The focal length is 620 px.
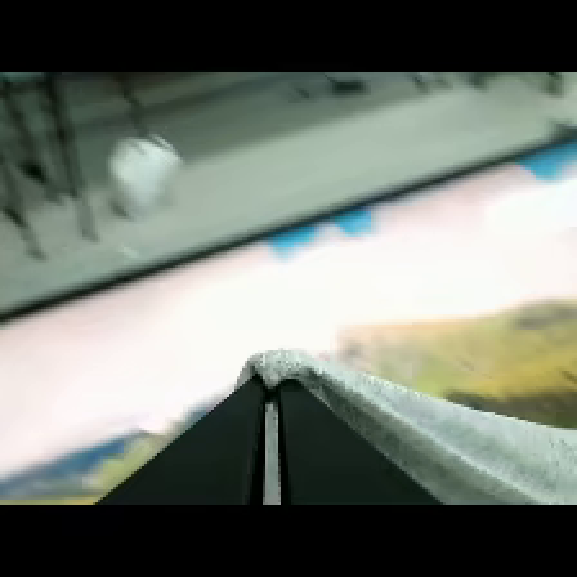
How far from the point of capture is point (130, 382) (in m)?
0.974

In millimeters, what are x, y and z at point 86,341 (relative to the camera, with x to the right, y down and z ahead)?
(-311, 73, 1053)

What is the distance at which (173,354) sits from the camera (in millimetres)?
1011

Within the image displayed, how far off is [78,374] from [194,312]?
0.715 feet

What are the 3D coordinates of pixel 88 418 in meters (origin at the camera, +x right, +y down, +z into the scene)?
(-0.270, 0.180, 0.928)

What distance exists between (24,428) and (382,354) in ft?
1.822

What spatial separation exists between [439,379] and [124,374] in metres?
0.487

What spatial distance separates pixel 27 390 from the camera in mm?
982

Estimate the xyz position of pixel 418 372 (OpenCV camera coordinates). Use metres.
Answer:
(0.226, 0.111, 0.933)

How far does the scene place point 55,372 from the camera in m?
1.004

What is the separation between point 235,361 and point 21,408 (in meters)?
0.337

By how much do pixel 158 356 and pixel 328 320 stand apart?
286mm

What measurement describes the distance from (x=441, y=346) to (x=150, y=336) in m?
0.477

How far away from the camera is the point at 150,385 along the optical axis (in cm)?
96.7

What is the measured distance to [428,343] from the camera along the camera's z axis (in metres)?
0.975

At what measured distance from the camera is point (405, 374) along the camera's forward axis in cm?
93.7

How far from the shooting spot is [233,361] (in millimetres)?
988

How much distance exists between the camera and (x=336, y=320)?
1031 mm
